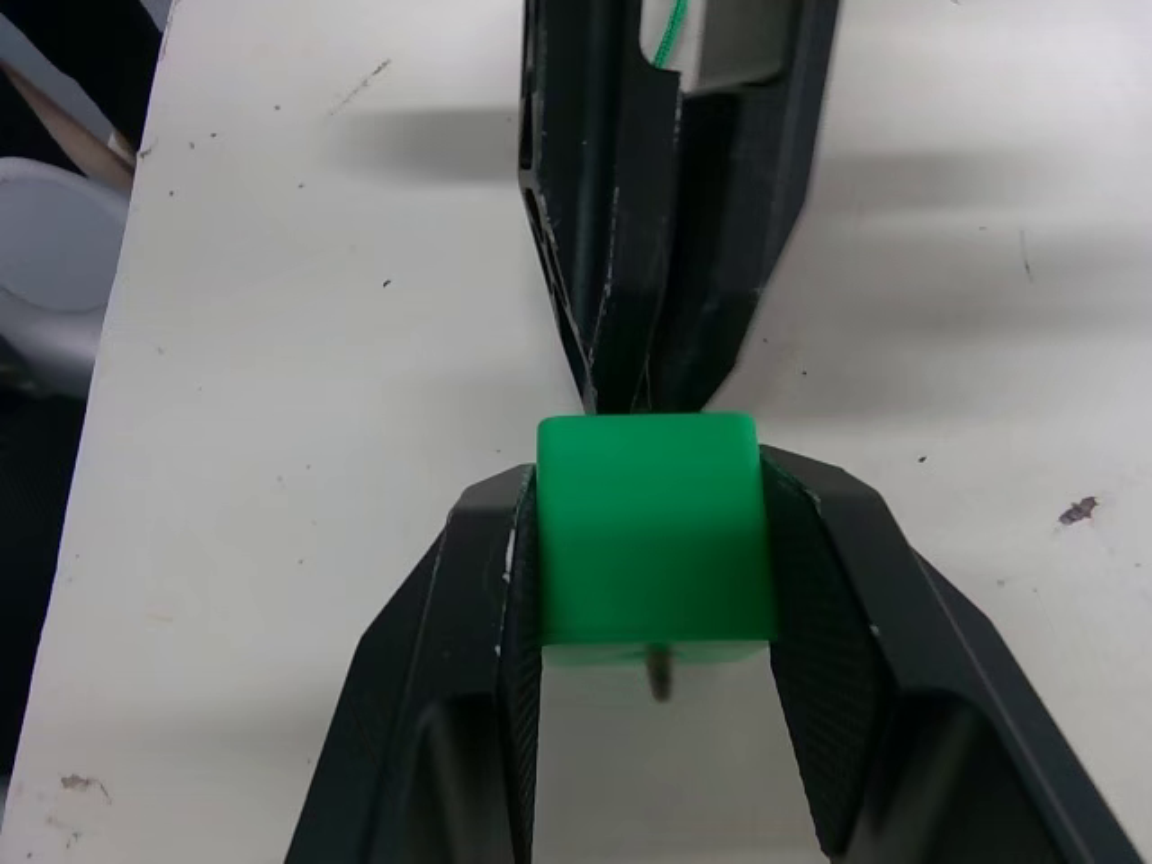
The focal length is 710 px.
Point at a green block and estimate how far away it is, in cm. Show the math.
Position in the image: (652, 530)
Edge pixels: (652, 414), (658, 646)
Size in the image = √((658 - 652)² + (646 - 414)²) = 232 px
True size ≈ 2.7 cm
Distance = focal length × true size / size in the image = 710 × 2.7 / 232 = 8.3 cm
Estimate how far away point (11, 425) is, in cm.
25.8
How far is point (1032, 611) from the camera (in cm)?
10.5
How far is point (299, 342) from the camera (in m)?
0.12
